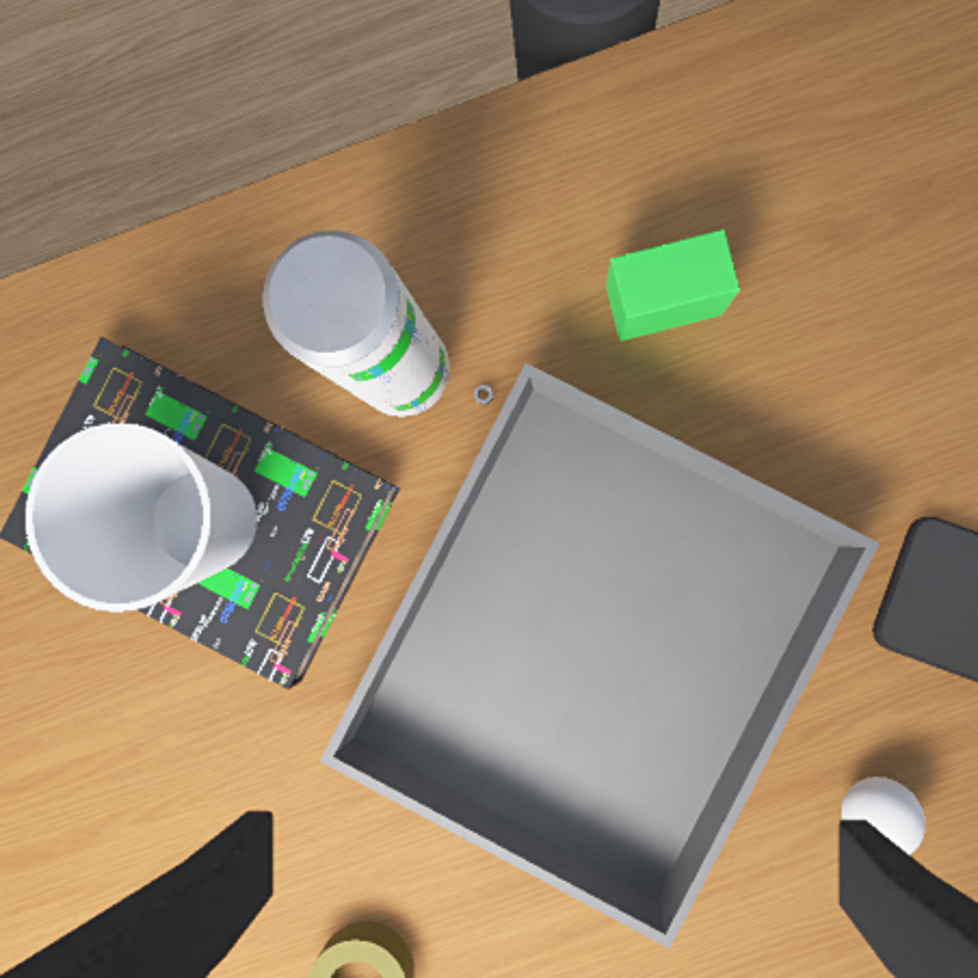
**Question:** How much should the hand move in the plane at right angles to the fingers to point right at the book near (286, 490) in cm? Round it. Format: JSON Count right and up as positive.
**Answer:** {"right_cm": -14, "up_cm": 7}

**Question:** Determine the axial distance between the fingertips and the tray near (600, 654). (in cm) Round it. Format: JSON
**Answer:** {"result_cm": 28}

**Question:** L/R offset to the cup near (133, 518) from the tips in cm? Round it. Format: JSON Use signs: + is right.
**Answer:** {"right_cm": -22}

